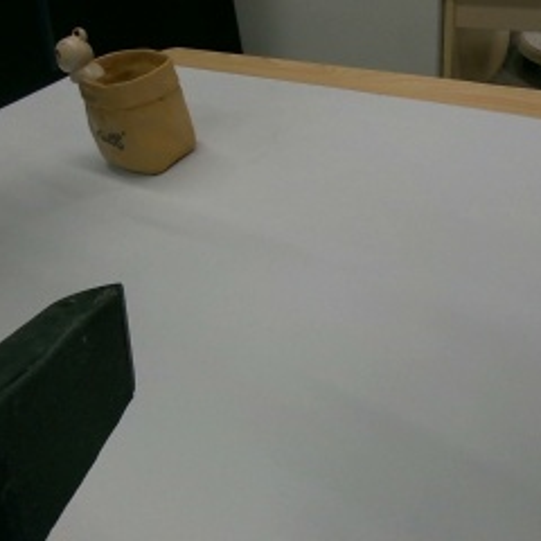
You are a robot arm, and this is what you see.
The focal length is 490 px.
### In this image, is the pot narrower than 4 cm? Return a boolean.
False

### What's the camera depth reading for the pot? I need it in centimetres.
36

